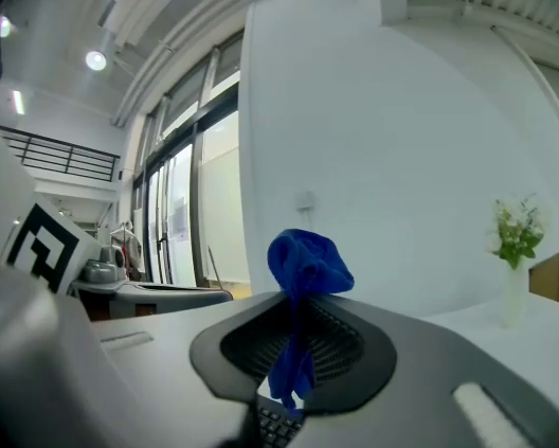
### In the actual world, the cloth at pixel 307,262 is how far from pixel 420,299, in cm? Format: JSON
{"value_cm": 70.2}

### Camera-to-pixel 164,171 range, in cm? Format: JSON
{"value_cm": 214.8}

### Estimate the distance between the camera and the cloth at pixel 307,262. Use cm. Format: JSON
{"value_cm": 10.4}

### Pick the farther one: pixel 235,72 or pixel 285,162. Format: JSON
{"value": "pixel 235,72"}

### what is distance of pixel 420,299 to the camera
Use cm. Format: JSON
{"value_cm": 46.6}

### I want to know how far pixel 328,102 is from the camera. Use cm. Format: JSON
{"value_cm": 66.7}

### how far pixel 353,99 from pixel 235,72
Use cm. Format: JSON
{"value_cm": 196.3}

